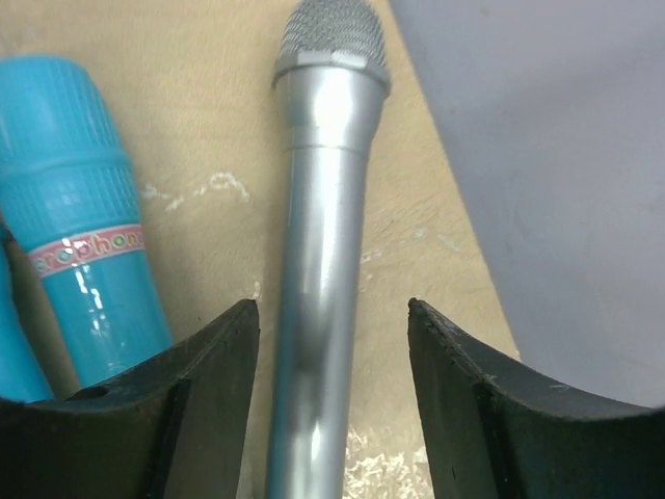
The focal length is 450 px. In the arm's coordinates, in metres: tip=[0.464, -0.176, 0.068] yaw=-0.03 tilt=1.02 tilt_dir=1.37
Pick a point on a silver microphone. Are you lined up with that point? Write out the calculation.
Silver microphone: at (319, 260)
Going straight down, the gripper lands at: (313, 335)
Offset right in the image ≈ 0.001 m
Offset up in the image ≈ 0.028 m
Image right, in the arm's axes = (cos(yaw), sin(yaw)) = (cos(-0.03), sin(-0.03)) = (1.000, -0.030)
Image up, in the arm's axes = (-sin(yaw), cos(yaw)) = (0.030, 1.000)
Move = offset right × image right + offset up × image up = 0.001 × (1.000, -0.030) + 0.028 × (0.030, 1.000) = (0.002, 0.028) m
New position = tip + move = (0.464, -0.176) + (0.002, 0.028) = (0.466, -0.148) m
Length of the move = √(0.002² + 0.028²) = 0.028 m
Lined up (within 0.02 m)? 0.028 ≥ 0.02, so no
